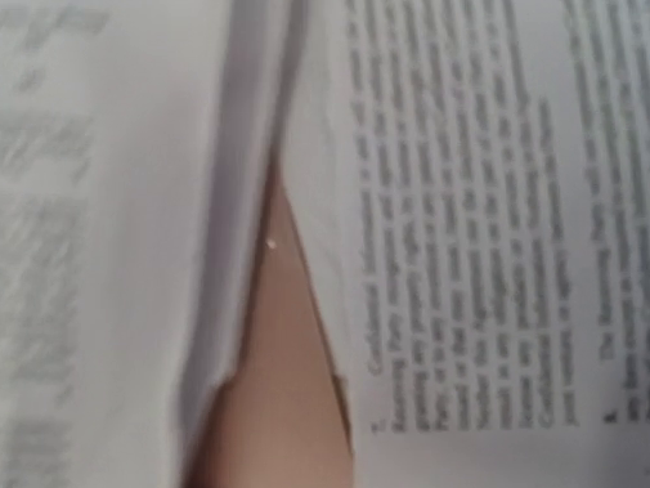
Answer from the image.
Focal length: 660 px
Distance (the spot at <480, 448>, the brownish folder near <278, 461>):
47 millimeters
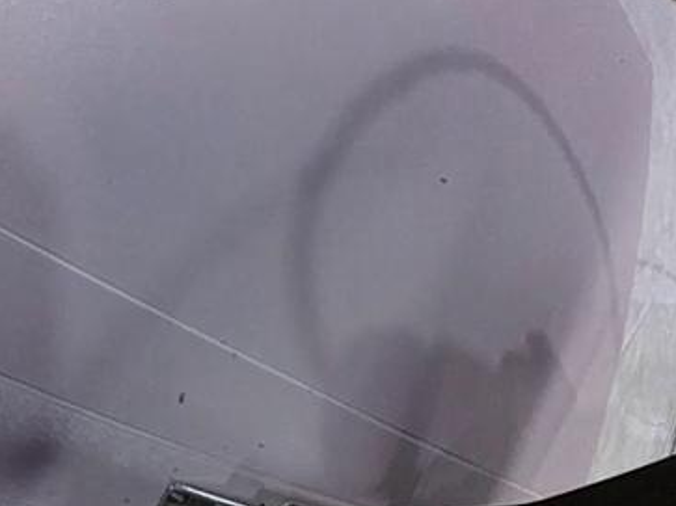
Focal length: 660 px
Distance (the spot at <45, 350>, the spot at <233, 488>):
48 millimeters
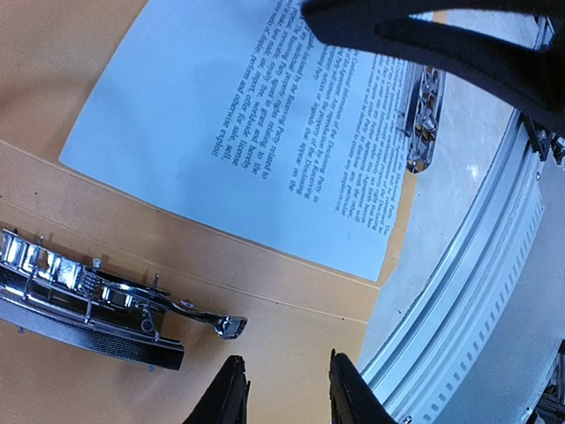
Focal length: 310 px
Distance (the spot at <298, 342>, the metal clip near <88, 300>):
100 millimeters
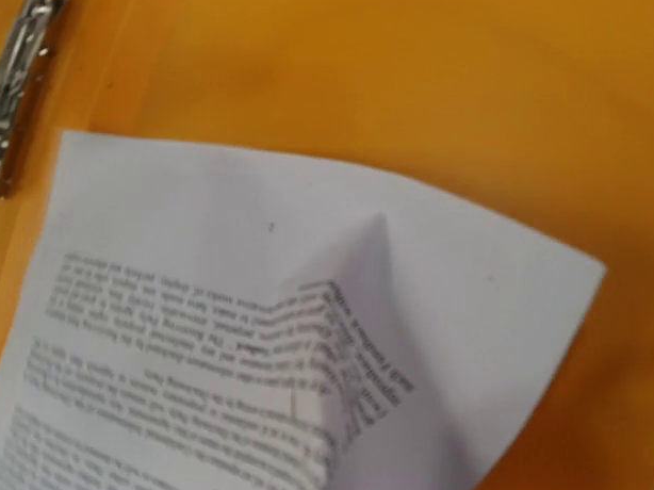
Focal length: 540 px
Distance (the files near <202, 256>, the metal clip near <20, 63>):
143 millimeters
